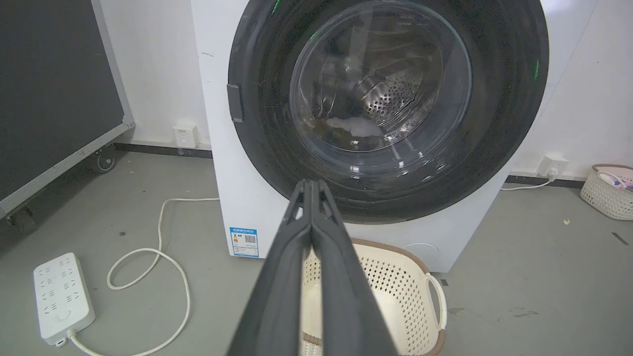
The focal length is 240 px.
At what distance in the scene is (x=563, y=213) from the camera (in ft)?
3.158

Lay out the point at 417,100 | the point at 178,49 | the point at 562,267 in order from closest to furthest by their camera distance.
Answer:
the point at 417,100
the point at 562,267
the point at 178,49

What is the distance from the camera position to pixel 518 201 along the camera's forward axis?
101.1 centimetres

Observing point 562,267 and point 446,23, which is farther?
point 562,267

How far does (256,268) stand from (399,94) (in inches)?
22.47

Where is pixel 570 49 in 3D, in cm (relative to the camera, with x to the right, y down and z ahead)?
(41.0, -19.8, 35.9)

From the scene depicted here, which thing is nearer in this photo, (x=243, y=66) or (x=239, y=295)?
(x=243, y=66)

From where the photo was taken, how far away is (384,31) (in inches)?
15.05

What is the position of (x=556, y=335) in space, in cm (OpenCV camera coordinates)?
(60.8, 41.0, 56.4)

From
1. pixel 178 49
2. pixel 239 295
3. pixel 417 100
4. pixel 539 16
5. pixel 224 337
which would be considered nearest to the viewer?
pixel 539 16

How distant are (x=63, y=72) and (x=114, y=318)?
30.22 inches

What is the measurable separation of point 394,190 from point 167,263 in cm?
64.4

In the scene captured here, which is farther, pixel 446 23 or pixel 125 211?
pixel 125 211

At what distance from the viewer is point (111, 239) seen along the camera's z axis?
73.0 centimetres

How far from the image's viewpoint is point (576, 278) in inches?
27.77

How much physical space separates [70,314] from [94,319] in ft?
0.166

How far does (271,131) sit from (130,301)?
558 mm

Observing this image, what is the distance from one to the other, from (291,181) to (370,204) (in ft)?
0.549

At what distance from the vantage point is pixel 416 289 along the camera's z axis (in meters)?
0.545

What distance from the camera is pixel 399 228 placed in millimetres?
582

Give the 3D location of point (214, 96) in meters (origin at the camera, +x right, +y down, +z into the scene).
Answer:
(-0.177, -0.136, 0.427)

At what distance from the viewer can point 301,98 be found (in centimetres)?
44.8

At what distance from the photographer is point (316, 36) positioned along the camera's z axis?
38.0 centimetres
